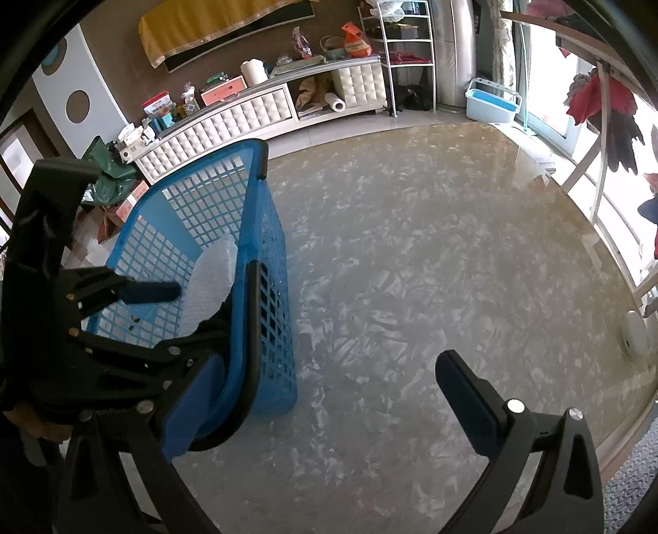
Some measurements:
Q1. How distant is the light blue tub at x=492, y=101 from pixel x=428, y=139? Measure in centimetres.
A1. 135.9 centimetres

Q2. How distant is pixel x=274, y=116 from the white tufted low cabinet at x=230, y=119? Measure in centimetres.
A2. 26.6 centimetres

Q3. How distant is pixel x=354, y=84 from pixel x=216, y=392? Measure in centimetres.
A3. 165.3 centimetres

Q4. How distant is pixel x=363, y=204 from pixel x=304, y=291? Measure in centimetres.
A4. 14.2 centimetres

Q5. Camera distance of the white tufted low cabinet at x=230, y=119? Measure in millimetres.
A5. 1196 millimetres

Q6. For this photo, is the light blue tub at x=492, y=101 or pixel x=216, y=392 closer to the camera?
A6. pixel x=216, y=392

